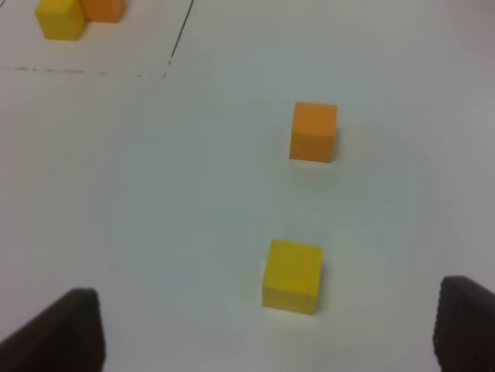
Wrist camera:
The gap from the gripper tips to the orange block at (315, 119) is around 345 mm.
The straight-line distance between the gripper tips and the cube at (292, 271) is 233 mm.
